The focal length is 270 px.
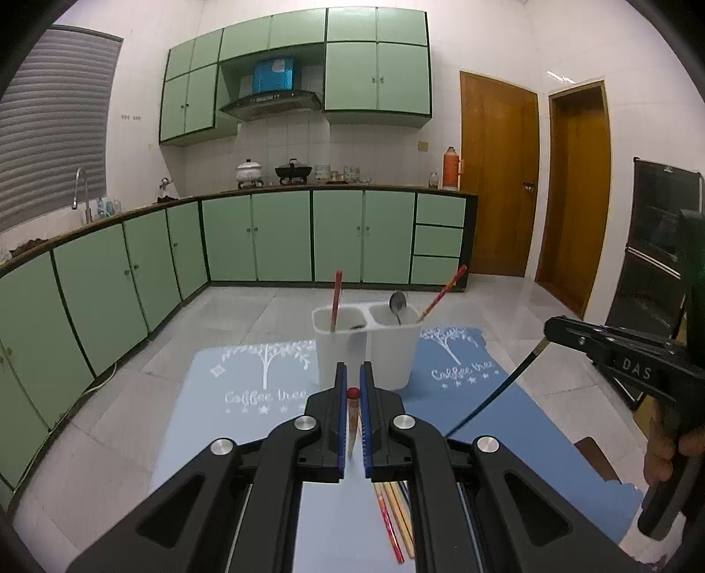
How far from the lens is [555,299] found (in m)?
1.972

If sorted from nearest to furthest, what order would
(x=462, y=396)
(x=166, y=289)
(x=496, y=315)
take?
(x=462, y=396) → (x=166, y=289) → (x=496, y=315)

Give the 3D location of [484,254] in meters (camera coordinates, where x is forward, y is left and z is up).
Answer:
(2.438, -1.306, 0.444)

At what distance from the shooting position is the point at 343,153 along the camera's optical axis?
2.107m

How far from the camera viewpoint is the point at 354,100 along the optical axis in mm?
1548

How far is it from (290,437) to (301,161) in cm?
247.3

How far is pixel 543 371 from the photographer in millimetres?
1141

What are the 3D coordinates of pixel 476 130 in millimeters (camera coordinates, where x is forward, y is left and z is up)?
(1922, -1128, 1546)

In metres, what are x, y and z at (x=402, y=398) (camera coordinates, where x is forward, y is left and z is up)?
(0.390, -0.076, -0.151)

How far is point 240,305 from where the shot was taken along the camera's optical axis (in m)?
1.795

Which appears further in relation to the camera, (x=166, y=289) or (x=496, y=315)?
(x=496, y=315)

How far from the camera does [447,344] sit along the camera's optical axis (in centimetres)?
52.2

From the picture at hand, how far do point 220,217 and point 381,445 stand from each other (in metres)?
2.183

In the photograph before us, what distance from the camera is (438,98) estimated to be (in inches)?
72.06

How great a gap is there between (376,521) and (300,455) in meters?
0.243

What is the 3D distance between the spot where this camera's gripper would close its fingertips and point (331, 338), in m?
0.209

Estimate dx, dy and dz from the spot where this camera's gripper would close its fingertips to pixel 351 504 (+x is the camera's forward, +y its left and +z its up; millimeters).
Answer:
(102, 1, -188)

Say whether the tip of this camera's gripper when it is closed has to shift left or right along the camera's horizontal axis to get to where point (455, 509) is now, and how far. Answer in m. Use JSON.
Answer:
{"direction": "right", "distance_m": 0.022}

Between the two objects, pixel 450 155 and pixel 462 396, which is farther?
pixel 450 155

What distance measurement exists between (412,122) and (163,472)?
2382 millimetres

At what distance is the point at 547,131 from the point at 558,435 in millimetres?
2867

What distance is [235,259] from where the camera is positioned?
2014mm

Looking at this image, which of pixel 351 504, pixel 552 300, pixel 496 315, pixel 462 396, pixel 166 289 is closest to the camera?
pixel 351 504

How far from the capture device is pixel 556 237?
6.985ft

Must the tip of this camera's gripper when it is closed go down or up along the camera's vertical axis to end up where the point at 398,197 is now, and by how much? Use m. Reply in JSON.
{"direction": "up", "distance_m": 0.739}

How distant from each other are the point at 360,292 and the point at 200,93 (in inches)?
86.45

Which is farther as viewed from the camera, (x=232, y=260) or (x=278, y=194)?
(x=232, y=260)
